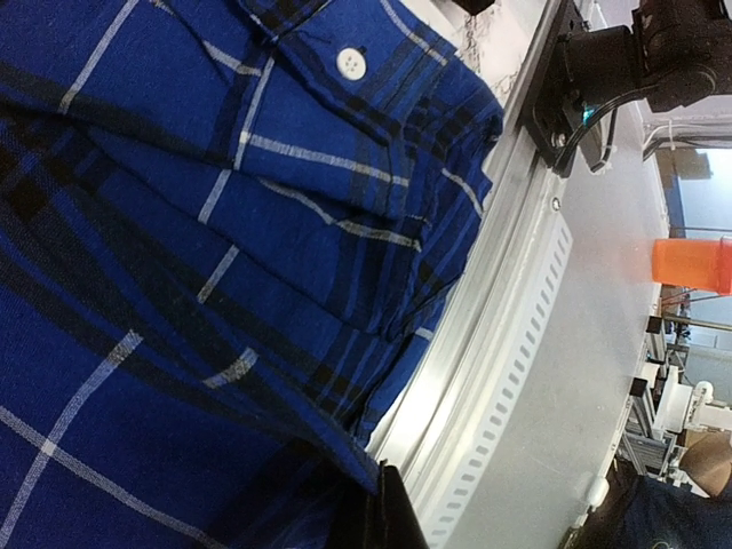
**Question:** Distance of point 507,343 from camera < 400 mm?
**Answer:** Yes.

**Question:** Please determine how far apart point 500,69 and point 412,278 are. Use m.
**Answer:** 0.165 m.

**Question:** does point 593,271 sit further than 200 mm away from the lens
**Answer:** Yes.

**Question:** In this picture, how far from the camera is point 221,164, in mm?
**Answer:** 105 mm.

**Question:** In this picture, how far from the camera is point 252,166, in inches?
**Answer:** 4.2 in.

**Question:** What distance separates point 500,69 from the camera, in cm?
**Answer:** 20.5 cm.

